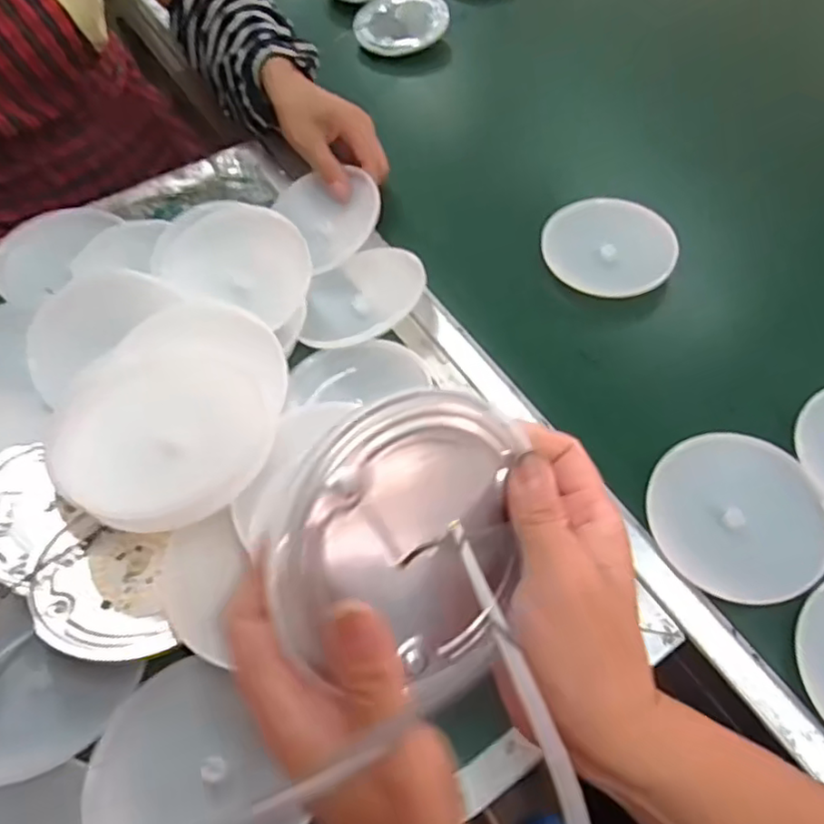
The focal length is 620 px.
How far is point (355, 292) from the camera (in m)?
0.479
